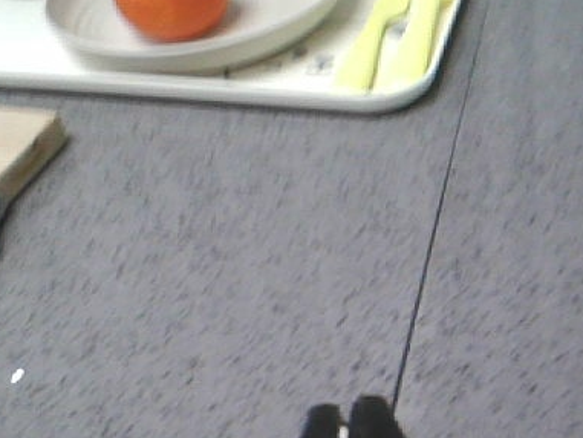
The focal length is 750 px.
Prompt: Could you work out the distance between the spot at pixel [92, 288] and the spot at pixel [3, 296], in meters? Number only.
Response: 0.039

Prompt: Find the real distance, not the image one, between the spot at pixel [146, 345] and the spot at pixel [334, 264]. Use meters. Number only.
Response: 0.086

Prompt: Measure the spot at pixel [187, 284] to the spot at pixel [308, 183], straight line. Use meters. Number only.
Response: 0.083

